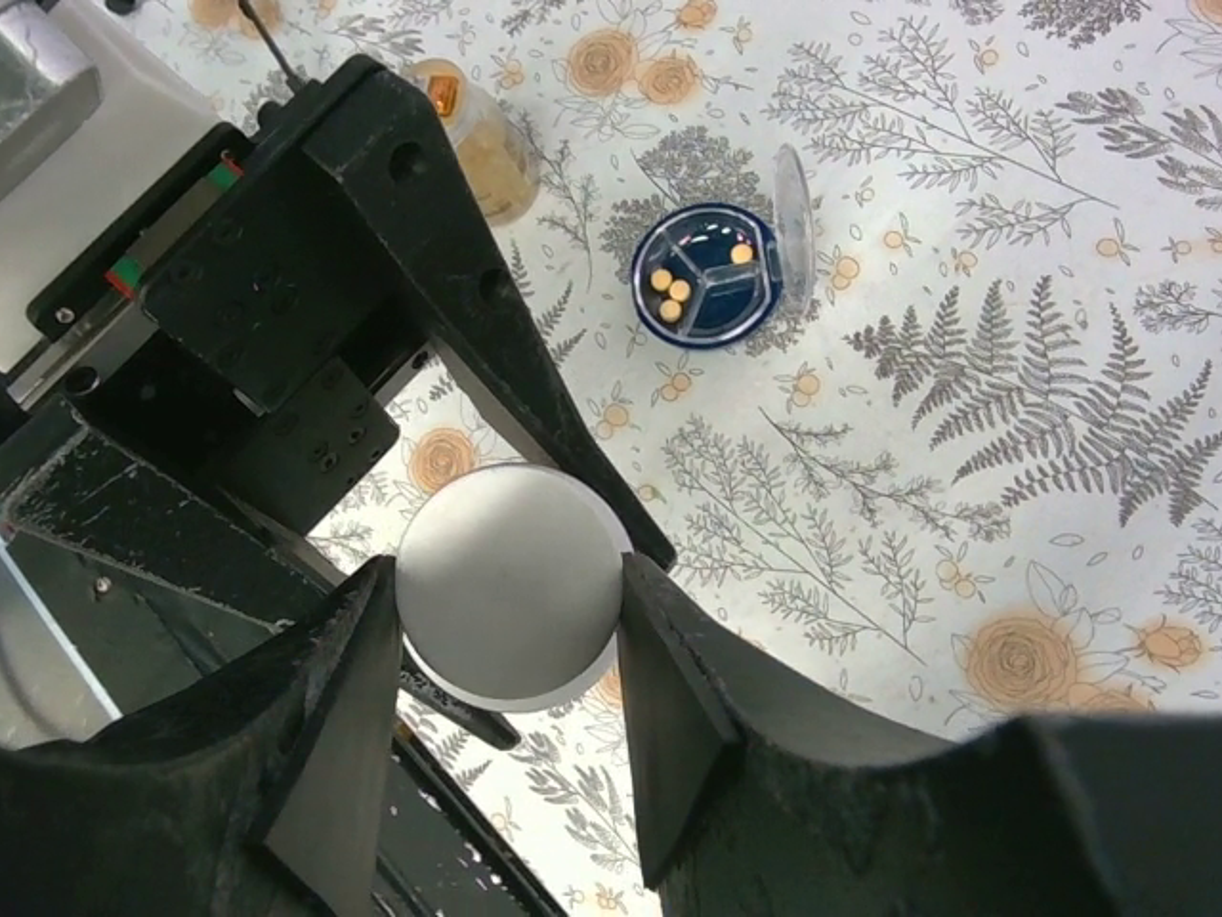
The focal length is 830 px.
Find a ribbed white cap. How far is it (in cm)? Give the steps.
Pixel: (508, 587)
Edge pixels: (492, 712), (528, 464)
Span in pixels = √((528 − 492)² + (712 − 464)²) = 251 px
True span ≈ 4.2 cm
Depth = focal length × true span / span in pixels = 830 × 4.2 / 251 = 13.9 cm
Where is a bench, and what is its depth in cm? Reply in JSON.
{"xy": [1032, 383], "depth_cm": 36.8}
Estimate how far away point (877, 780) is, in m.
0.04
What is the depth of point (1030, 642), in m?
0.36
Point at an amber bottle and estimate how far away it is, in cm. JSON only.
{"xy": [491, 161], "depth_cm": 40.6}
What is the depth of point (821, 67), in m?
0.41
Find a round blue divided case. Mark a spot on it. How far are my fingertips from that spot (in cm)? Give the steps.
Where the fingertips would meet: at (507, 569), depth ≈ 14.9 cm
Round blue divided case: at (707, 277), depth ≈ 40.7 cm
Forward = object depth − fingertip depth = 40.7 − 14.9 = 25.8 cm
Right of the fingertips ≈ 9.7 cm
Down from the fingertips ≈ -11.2 cm
Total distance = √(forward² + right² + down²) = √(25.8² + 9.7² + (-11.2)²) = 29.8 cm
